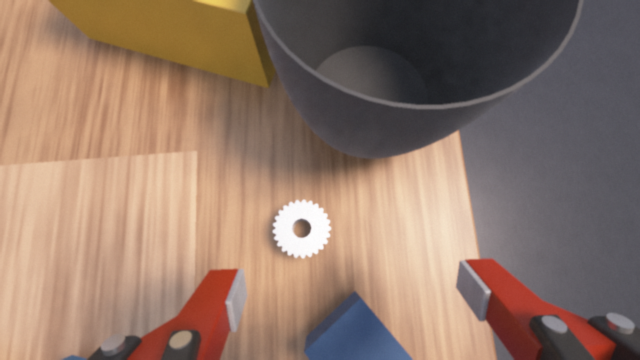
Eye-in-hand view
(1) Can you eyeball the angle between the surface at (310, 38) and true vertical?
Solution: 15°
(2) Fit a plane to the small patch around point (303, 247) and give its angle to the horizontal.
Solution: 0°
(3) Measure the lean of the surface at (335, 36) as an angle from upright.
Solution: 17°
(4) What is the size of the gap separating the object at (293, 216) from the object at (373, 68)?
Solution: 3.1 cm
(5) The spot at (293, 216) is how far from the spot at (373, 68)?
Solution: 10.9 cm
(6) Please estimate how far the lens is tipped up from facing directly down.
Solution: 13°
